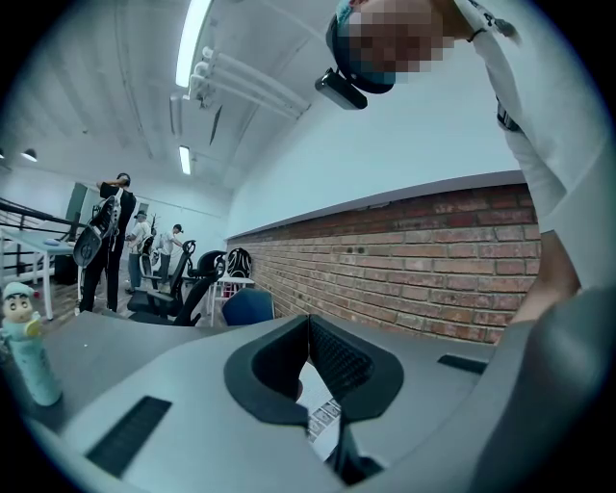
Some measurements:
Q: Compute the depth of the spot at pixel (x=257, y=209) in camera coordinates. In metres, please.
A: 1.9
Q: Estimate depth: the spot at pixel (x=423, y=315). In metres, please.
A: 0.5
Q: what depth is the spot at pixel (x=230, y=305) at
In metres, please.
A: 1.1
Q: Assess if the spot at pixel (x=245, y=184) is at a larger distance from the camera than the spot at pixel (x=296, y=239). (Y/N)
A: Y.
Q: what is distance of the spot at pixel (x=232, y=254) to the camera
In metres, please.
A: 2.0
Q: How far from the camera would you say the spot at pixel (x=186, y=154) is (metres)?
A: 2.3
